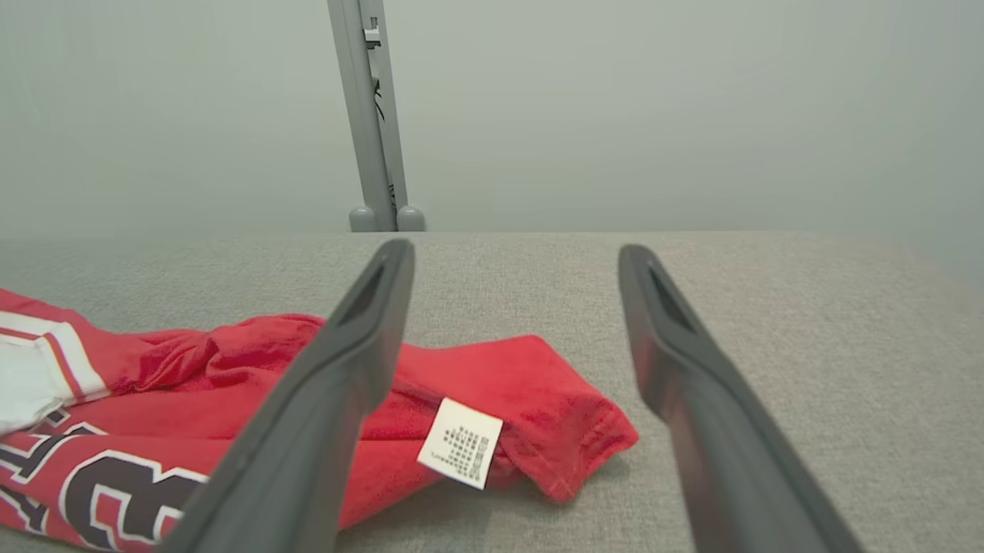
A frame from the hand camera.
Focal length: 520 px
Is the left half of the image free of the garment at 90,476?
no

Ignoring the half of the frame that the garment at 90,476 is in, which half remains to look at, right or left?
right

